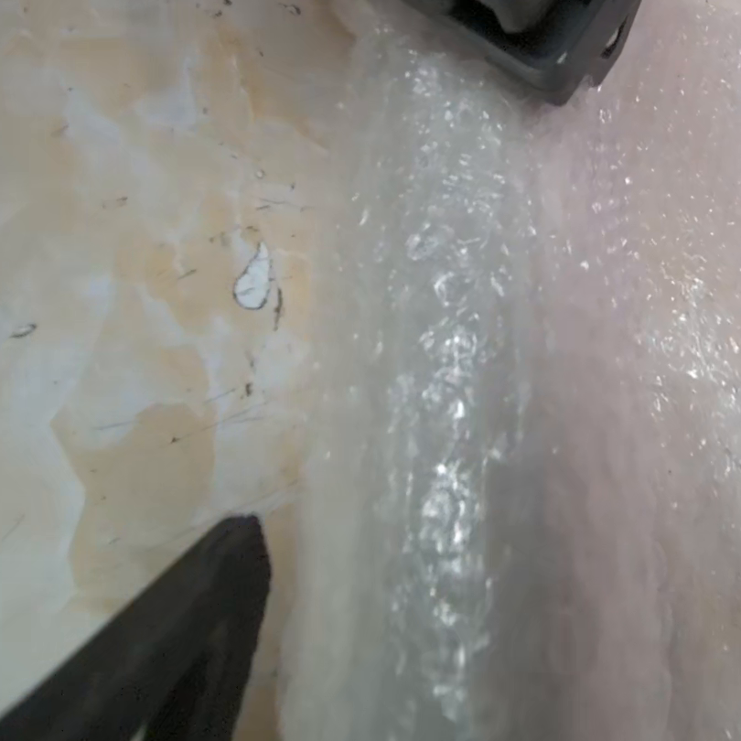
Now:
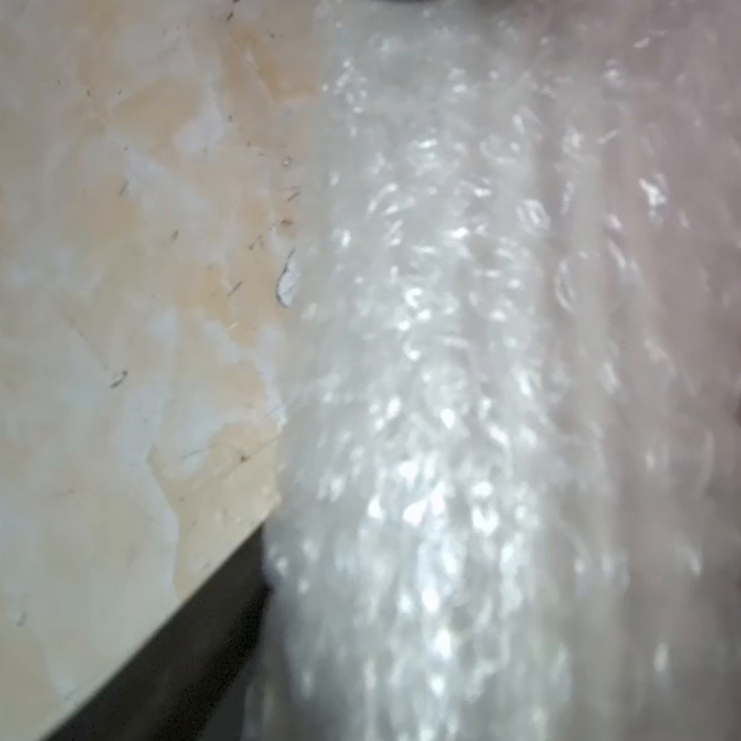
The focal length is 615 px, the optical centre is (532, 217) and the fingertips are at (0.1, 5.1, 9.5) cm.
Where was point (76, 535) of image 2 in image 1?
out of view
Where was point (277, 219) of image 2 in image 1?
[243, 222]
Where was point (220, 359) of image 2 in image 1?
[161, 338]
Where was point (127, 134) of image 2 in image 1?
[75, 75]
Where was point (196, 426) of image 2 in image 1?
[121, 399]
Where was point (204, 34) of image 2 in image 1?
[186, 17]
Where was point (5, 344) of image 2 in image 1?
out of view
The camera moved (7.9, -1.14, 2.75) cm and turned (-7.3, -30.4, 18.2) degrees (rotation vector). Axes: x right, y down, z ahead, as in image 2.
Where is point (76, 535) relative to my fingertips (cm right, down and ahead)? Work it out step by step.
Same point in image 1: out of view, so can't triangulate
Depth ≈ 13.5 cm
Right of the camera ≈ -10.1 cm
Down from the camera ≈ 6.5 cm
Offset = (right, down, depth) - fingertips = (-10.1, 6.5, 13.5) - (0.1, 5.1, 9.5) = (-10.2, 1.4, 4.0) cm
Between the fingers? no
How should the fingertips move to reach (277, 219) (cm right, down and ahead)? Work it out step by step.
Same point in image 1: (243, 222)
Lens distortion: small
With the camera's turn undone = (243, 222) rotated by (7.3, 30.4, -18.2) degrees = (586, 179)
Shift in x = 586 - 277 = 309 px
Pixels from centre = 586 - 532 = 54 px
Depth = (focal length × move right - pixels from centre × move ahead) / shift = (615 × 7.9 - 54 × 2.75) / 309 = (4858.5 - 148.5) / 309 = 4710 / 309 = 15.2 cm
Right of the camera = (x - centre x) × depth / focal length = (277 - 532) × 15.2 / 615 = -6.3 cm
Down from the camera = (y - centre y) × depth / focal length = (219 - 217) × 15.2 / 615 = 0.0 cm
Offset = (right, down, depth) - fingertips = (-6.3, 0.0, 15.2) - (0.1, 5.1, 9.5) = (-6.4, -5.1, 5.7) cm
Between the fingers? no
